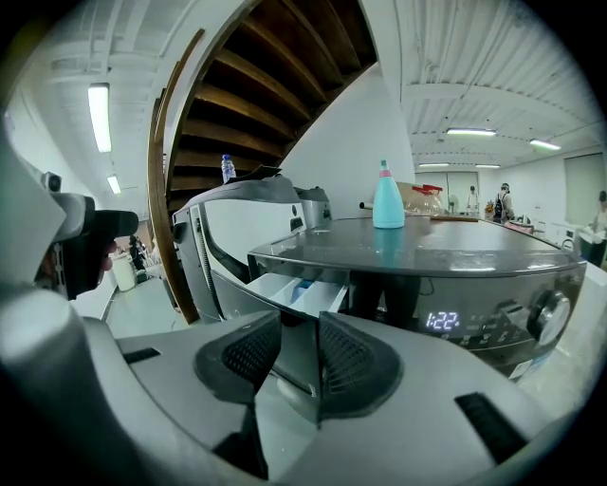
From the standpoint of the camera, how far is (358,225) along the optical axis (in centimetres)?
43.6

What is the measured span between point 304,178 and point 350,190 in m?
0.58

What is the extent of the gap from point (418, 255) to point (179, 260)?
1.73 metres

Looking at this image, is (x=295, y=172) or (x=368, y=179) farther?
(x=295, y=172)

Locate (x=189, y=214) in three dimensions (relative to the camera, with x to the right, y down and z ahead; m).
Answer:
(-0.526, -0.120, 0.542)

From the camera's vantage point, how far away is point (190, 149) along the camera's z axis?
3.082 feet

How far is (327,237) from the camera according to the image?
1.023 feet

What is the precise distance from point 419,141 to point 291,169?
3.91 meters

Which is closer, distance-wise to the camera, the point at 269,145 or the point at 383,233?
the point at 383,233

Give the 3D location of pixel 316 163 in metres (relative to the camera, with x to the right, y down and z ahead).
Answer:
(0.139, -0.922, 1.592)

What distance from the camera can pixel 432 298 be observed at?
107mm

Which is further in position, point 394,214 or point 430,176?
point 430,176

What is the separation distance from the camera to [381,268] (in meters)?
0.14

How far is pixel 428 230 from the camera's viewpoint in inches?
10.42

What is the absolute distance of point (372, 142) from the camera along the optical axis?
129.1 cm

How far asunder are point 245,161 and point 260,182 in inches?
49.89

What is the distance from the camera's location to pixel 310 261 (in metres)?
0.18
